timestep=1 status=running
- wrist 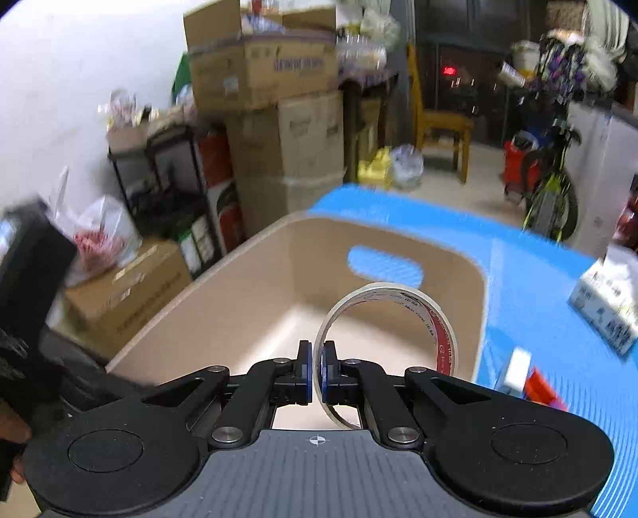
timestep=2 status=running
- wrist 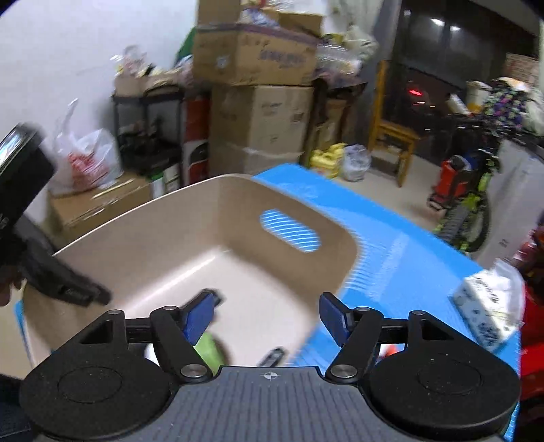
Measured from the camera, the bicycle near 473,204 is 2.4 ft away.
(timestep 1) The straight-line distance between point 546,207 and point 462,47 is 8.4 ft.
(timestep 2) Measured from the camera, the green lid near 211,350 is 0.7 ft away.
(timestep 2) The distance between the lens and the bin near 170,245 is 1.0 ft.
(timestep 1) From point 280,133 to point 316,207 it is 1.3 ft.
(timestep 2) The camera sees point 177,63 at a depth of 3.5 ft.
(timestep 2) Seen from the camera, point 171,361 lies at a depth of 0.2 ft.
